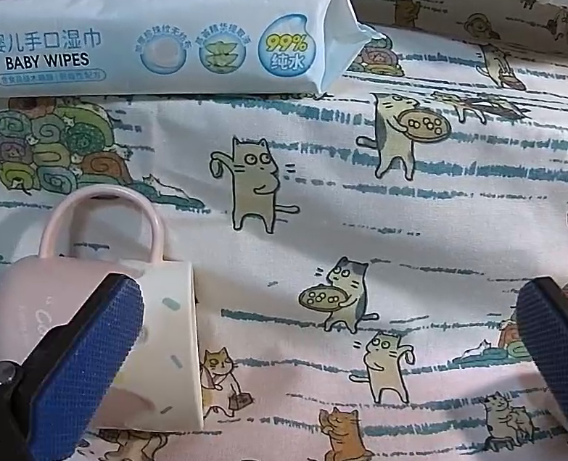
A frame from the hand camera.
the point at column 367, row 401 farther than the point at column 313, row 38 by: 2.6 inches
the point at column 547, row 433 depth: 8.0 inches
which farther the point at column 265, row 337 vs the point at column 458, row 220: the point at column 265, row 337
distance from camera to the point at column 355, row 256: 9.1 inches
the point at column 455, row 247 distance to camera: 8.8 inches
